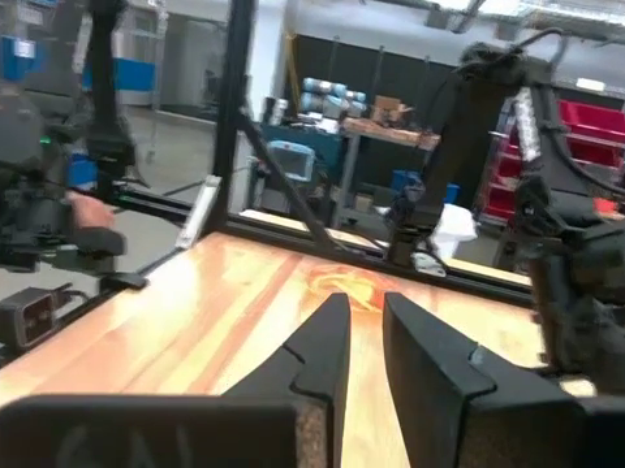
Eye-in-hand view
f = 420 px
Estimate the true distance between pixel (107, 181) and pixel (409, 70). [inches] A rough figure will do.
150
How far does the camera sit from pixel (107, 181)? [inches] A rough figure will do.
33
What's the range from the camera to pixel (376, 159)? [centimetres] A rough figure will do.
305
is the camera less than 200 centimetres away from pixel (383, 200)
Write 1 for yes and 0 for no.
0
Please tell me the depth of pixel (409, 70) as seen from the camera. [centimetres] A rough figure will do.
407
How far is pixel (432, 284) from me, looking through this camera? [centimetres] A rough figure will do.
75
